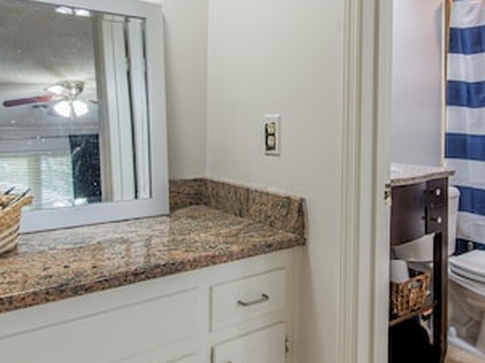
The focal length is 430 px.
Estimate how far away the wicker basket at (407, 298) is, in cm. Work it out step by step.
Endpoints: (429, 274), (392, 319)
Physical size ≈ 23.7 cm
Apparent size = √((429 − 392)² + (319 − 274)²) = 58 px
Depth = focal length × physical size / apparent size = 430 × 23.7 / 58 = 175.7 cm
